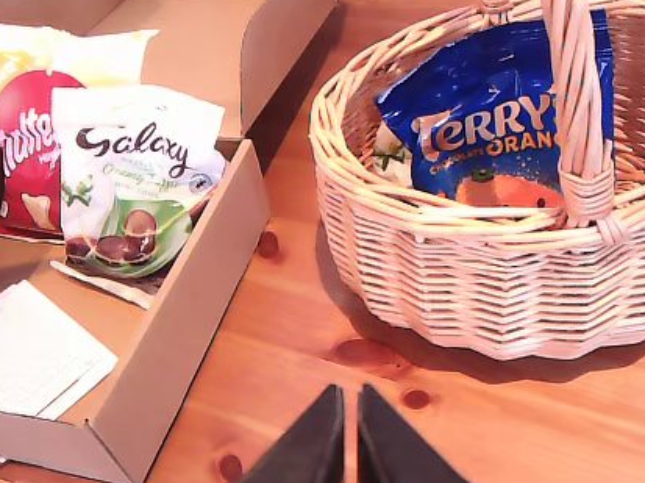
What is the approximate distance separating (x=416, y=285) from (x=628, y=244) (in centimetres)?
9.2

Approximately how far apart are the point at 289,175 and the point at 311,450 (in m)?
0.410

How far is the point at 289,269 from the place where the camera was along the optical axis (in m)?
0.444

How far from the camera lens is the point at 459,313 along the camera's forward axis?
0.324 m

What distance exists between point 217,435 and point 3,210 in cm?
24.0

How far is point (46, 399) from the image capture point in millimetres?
404

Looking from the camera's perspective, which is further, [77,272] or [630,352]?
[77,272]

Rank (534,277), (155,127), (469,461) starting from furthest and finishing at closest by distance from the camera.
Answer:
(155,127) → (469,461) → (534,277)

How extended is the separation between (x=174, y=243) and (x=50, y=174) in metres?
0.099

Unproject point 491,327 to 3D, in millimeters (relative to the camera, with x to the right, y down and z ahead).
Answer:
(78, 39, 322)

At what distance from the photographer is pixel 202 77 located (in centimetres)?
50.5

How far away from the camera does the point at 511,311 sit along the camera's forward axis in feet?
1.024

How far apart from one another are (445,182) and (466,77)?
0.055 m

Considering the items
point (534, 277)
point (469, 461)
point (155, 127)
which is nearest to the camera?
point (534, 277)

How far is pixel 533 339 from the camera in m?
0.323

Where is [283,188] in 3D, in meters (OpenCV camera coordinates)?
(-0.027, -0.037, 0.496)

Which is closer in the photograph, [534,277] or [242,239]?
[534,277]

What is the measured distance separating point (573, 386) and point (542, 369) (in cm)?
1.8

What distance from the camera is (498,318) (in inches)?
12.46

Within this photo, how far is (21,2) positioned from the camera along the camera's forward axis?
52.1 centimetres

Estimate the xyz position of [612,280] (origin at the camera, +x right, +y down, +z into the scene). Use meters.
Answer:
(0.122, 0.016, 0.293)

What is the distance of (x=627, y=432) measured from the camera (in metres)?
0.341

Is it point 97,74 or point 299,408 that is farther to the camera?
point 97,74
